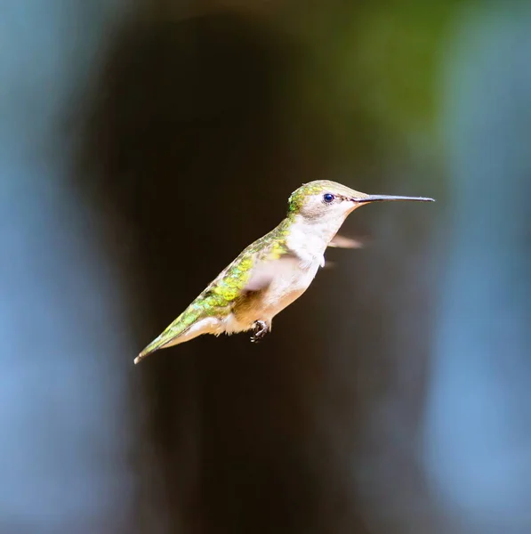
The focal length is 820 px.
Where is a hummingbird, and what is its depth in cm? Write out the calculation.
Position in the image: (270, 268)
Opposite edges: (134, 361), (430, 198)
Size in pixels = √((430 − 134)² + (361 − 198)²) = 338 px
True size ≈ 8.7 cm
Depth = focal length × true size / size in pixels = 820 × 8.7 / 338 = 21.1 cm
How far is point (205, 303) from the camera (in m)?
0.232
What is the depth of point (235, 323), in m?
0.229
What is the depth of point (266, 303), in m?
0.212
